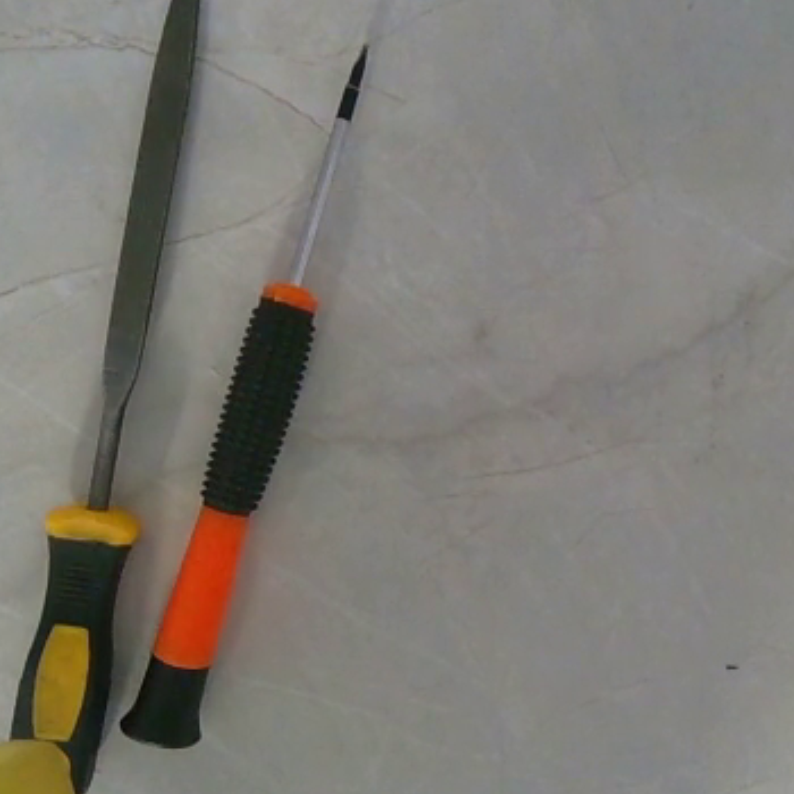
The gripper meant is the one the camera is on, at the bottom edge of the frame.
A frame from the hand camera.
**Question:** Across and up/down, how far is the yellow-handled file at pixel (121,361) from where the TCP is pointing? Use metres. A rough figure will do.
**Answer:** To face the yellow-handled file at pixel (121,361) head-on, the hand should translate 0.08 m left and 0.01 m up.

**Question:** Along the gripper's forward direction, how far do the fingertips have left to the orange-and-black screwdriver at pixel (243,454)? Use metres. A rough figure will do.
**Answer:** The gripper's remaining advance to be level with the orange-and-black screwdriver at pixel (243,454) is 0.09 m.

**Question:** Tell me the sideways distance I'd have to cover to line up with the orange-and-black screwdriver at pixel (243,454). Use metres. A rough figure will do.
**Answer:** The left/right gap between the gripper fingers and the orange-and-black screwdriver at pixel (243,454) measures 0.05 m left.

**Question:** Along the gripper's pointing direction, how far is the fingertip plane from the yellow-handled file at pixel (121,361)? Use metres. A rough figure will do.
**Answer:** Measured along the approach axis, the fingertips are short of the yellow-handled file at pixel (121,361) by 0.10 m.

